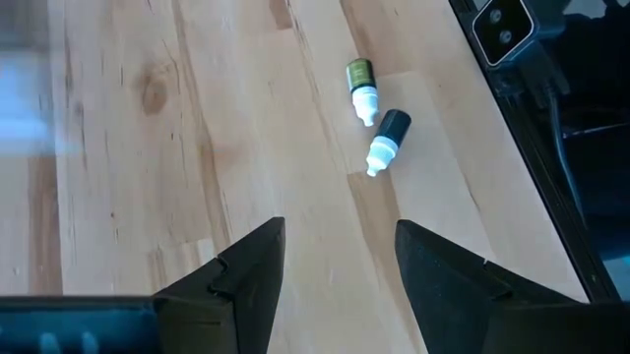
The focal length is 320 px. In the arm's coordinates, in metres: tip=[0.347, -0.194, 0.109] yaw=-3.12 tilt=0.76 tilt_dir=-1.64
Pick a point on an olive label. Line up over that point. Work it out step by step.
Olive label: at (361, 88)
Where the gripper would land: (320, 271)
Error right in the image ≈ 0.027 m
Error up in the image ≈ 0.120 m
Image right, in the arm's axes = (cos(yaw), sin(yaw)) = (cos(-3.12), sin(-3.12)) = (-1.000, -0.022)
Image up, in the arm's axes = (-sin(yaw), cos(yaw)) = (0.022, -1.000)
Move = error right × image right + error up × image up = 0.027 × (-1.000, -0.022) + 0.120 × (0.022, -1.000) = (-0.024, -0.121) m
New position = tip + move = (0.347, -0.194) + (-0.024, -0.121) = (0.323, -0.315) m
Distance to move = √((-0.024)² + (-0.121)²) = 0.123 m
Already lined up (within 0.02 m)? 0.123 ≥ 0.02, so no
